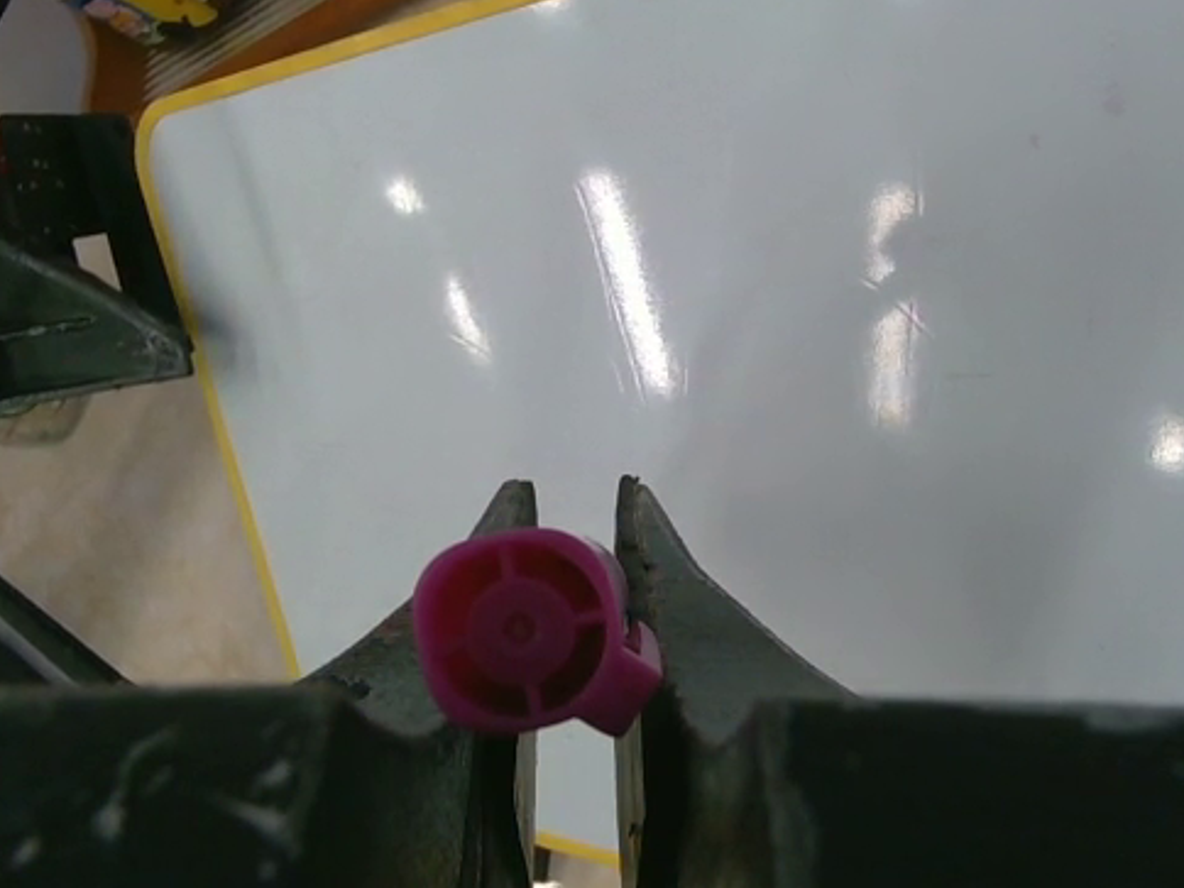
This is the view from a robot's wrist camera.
Question: I need the width of the magenta cap.
Answer: 0.015 m

Question: Which object has the greater depth, the magenta cap or the whiteboard?
Answer: the whiteboard

Question: What is the direct line distance between the magenta cap at pixel (524, 639) and the whiteboard at pixel (889, 228)?
Answer: 0.164 m

